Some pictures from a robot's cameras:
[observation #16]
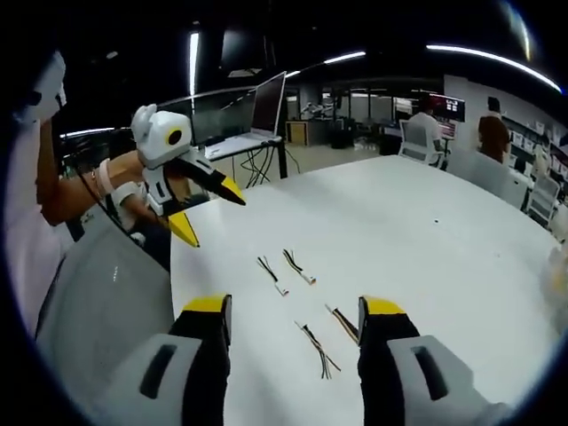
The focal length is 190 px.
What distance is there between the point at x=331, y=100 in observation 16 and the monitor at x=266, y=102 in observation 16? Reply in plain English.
It comes to 477.0 centimetres.
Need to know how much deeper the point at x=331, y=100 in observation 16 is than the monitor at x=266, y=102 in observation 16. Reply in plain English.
It's 372.4 centimetres farther away.
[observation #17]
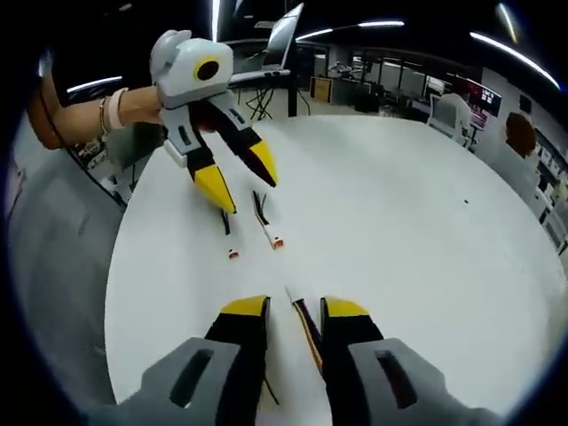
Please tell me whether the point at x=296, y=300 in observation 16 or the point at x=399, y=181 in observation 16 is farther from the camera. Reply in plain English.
The point at x=399, y=181 in observation 16 lies farther out.
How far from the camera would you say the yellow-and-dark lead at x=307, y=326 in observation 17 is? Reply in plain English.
Roughly 12.5 centimetres from the viewpoint.
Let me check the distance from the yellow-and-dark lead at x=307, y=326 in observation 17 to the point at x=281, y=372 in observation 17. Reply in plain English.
About 4.3 centimetres apart.
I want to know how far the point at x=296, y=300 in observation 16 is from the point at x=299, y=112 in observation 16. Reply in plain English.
Approximately 547.4 centimetres.
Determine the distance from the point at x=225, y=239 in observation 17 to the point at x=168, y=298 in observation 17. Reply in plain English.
Roughly 9.1 centimetres.
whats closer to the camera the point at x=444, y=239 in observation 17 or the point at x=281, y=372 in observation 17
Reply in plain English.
It's the point at x=281, y=372 in observation 17.
